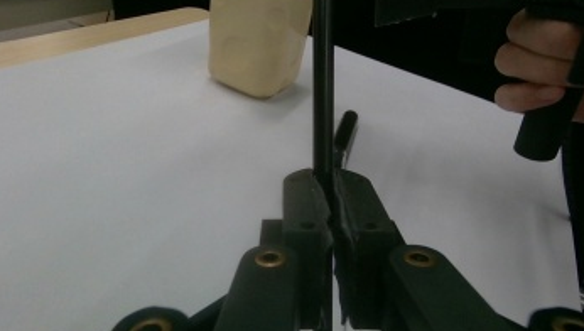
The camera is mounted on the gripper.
- How far from the camera would you say the point at 164,252 is? (in centimetres) Number only.
= 21.0
- Camera distance of the point at 443,122? (in centimetres) Number only.
= 42.3
- Tell me the distance from the camera to the point at 400,75. (in centimetres) Number only.
= 51.5
